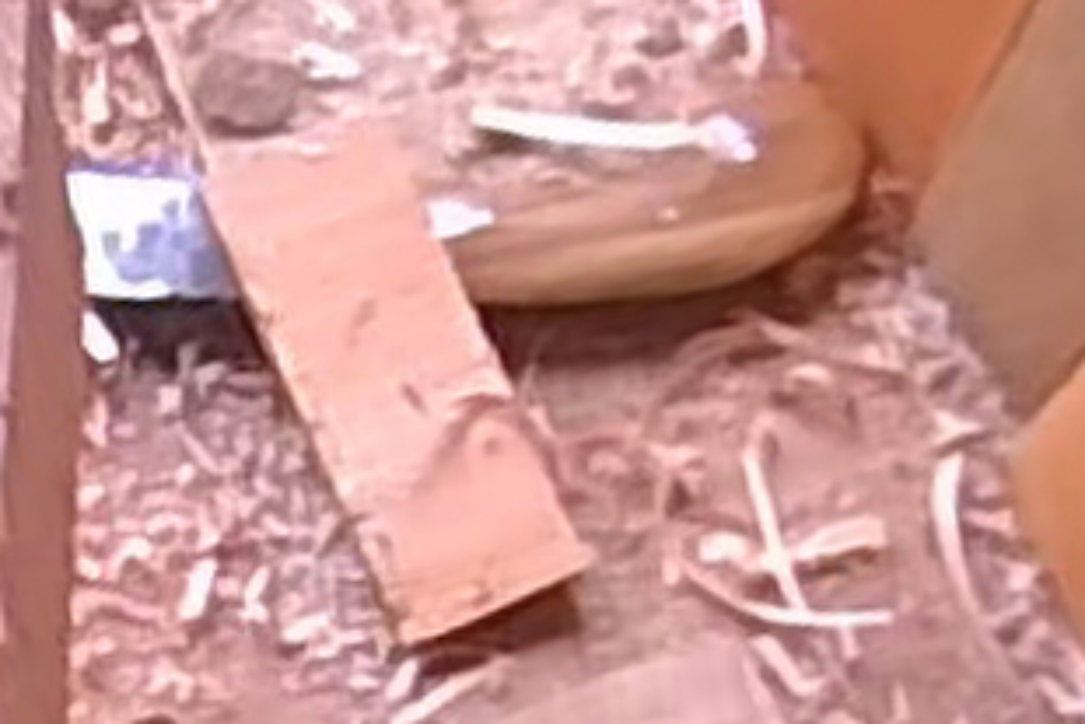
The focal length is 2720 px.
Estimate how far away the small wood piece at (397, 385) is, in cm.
63.2
